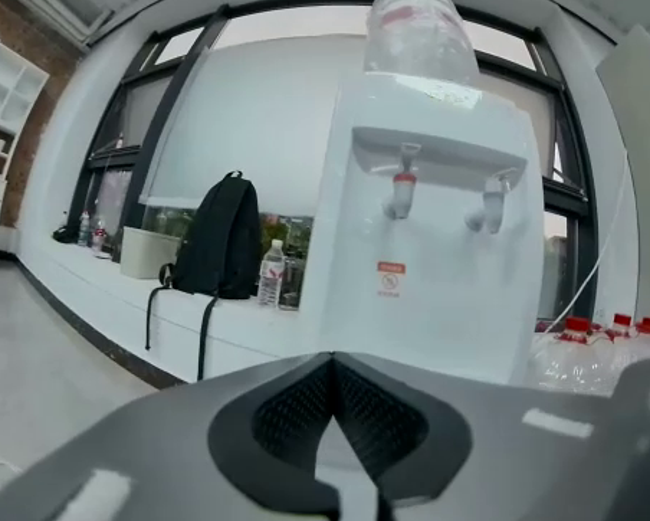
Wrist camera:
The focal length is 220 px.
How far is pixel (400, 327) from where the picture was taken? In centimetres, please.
25.5 centimetres or so.
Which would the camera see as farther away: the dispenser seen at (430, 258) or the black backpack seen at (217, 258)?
The black backpack is deeper.
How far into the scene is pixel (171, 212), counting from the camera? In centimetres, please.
Pixel (171, 212) sits about 115.0 centimetres away.
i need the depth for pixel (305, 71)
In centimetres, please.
Approximately 102.0 centimetres.
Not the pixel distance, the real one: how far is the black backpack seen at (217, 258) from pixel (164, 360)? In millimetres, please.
Around 438 millimetres.
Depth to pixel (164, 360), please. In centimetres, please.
66.5 centimetres or so.
